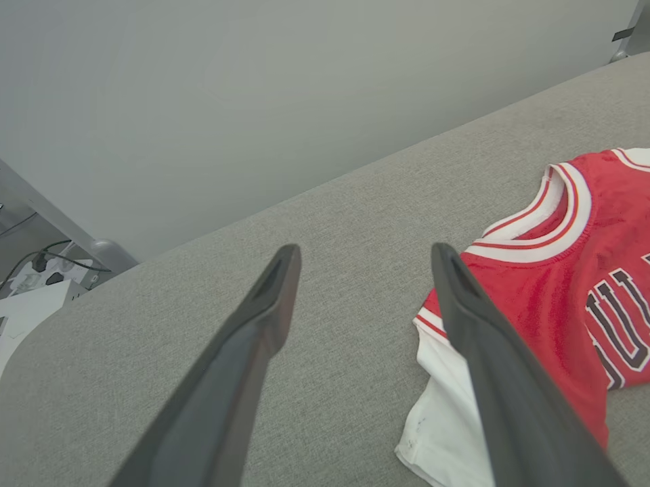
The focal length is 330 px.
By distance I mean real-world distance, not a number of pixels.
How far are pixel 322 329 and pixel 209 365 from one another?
221mm

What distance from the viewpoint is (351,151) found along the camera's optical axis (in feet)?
2.092

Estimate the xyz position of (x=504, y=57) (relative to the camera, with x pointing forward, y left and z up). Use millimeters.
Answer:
(592, -345, 361)

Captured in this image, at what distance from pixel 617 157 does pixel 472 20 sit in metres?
0.355

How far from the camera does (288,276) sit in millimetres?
93

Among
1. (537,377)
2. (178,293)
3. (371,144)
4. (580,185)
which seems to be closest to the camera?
(537,377)

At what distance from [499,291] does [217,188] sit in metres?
0.504

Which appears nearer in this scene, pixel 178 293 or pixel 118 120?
pixel 178 293

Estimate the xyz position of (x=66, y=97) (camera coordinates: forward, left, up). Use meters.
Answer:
(0.432, 0.331, 0.188)

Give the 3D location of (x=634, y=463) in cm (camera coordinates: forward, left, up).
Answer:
(18.9, -19.6, -14.2)

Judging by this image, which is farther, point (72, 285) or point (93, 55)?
point (72, 285)

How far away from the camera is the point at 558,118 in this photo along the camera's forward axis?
1.316ft

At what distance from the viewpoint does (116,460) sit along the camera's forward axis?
0.262m

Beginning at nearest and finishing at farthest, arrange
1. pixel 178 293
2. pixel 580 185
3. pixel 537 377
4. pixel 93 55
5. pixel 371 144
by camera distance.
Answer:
pixel 537 377
pixel 580 185
pixel 178 293
pixel 93 55
pixel 371 144

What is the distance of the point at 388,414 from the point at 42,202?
58.9cm

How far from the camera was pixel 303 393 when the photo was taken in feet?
0.841

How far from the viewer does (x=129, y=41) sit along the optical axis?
0.407 metres

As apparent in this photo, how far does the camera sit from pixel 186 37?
422 mm

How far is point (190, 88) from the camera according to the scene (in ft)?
1.539

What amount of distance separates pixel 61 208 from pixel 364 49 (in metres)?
0.541

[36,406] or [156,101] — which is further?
[156,101]

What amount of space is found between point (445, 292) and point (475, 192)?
29.3 cm

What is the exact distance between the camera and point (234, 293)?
329mm
